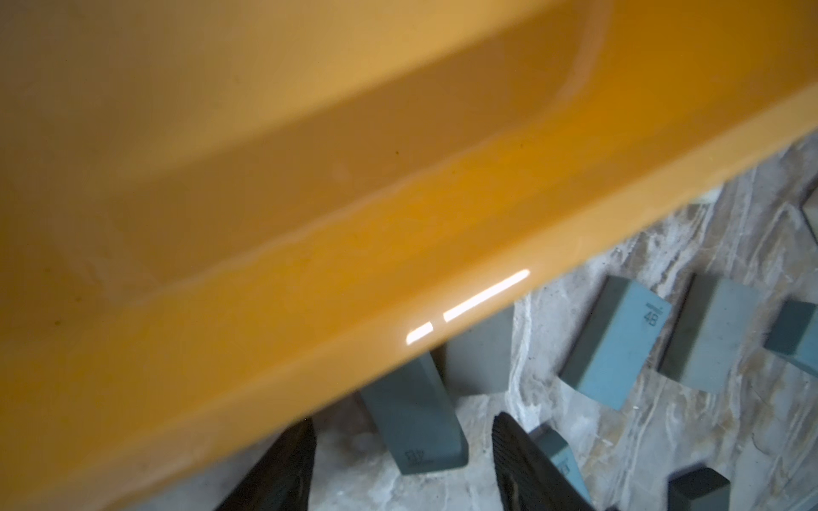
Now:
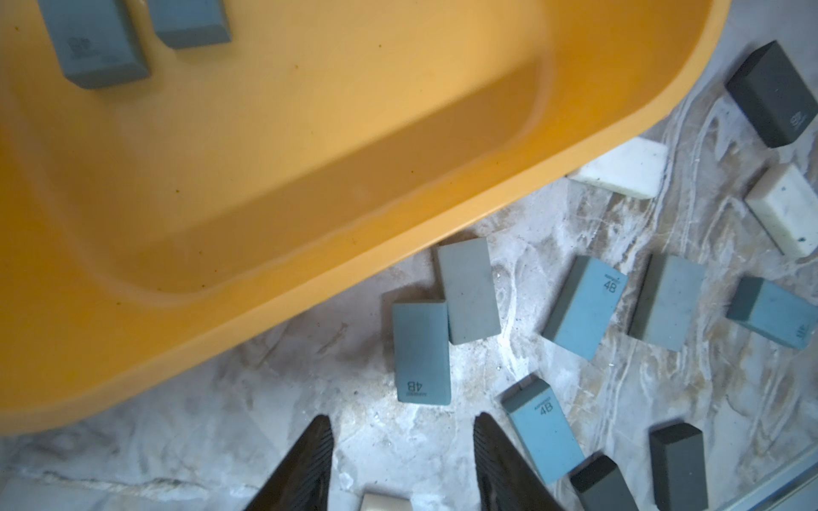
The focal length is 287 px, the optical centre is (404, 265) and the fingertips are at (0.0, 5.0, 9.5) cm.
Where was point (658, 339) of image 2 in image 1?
[697, 380]
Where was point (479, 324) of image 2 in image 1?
[488, 371]
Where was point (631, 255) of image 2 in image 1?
[672, 274]
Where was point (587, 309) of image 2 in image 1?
[621, 347]
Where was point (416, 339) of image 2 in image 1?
[407, 397]
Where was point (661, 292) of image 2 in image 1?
[707, 324]
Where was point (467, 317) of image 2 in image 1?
[472, 361]
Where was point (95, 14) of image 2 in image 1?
out of view
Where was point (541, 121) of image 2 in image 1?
[584, 90]
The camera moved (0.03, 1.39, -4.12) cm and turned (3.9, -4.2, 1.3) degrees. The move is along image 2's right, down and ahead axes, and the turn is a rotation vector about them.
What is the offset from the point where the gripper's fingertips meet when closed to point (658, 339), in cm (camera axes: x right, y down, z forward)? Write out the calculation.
Match in image 1: (697, 380)
Lens distortion: small
With the camera's turn undone = (697, 380) rotated by (-3.9, 4.2, -1.3) degrees = (757, 407)
Disparity in x = 757 - 658 = 99 px
Pixels from centre = 757 - 404 = 353 px
Depth = (focal length × move right - pixels from centre × move ahead) / disparity = (287 × 0.03 - 353 × (-4.12)) / 99 = (8.61 - (-1454.36)) / 99 = 1462.97 / 99 = 14.8 cm
Right of the camera ≈ 13.1 cm
Down from the camera ≈ 3.5 cm
From the fingertips = (right, down, depth) - fingertips = (13.1, 3.5, 14.8) - (0.0, 5.0, 9.5) = (13.1, -1.5, 5.3) cm
If I closed now, would that point be between the fingertips? no
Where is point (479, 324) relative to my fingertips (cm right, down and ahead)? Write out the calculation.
Match in image 1: (488, 371)
Lens distortion: small
With the camera's turn undone = (488, 371) rotated by (-3.9, 4.2, -1.3) degrees = (517, 395)
Disparity in y = 395 - 324 = 71 px
Pixels from centre = 395 - 265 = 130 px
Depth = (focal length × move down - pixels from centre × move ahead) / disparity = (287 × 1.39 - 130 × (-4.12)) / 71 = (398.93 - (-535.6)) / 71 = 934.53 / 71 = 13.2 cm
Right of the camera ≈ 3.4 cm
Down from the camera ≈ 2.5 cm
From the fingertips = (right, down, depth) - fingertips = (3.4, 2.5, 13.2) - (0.0, 5.0, 9.5) = (3.4, -2.5, 3.7) cm
If I closed now, would that point be between the fingertips? no
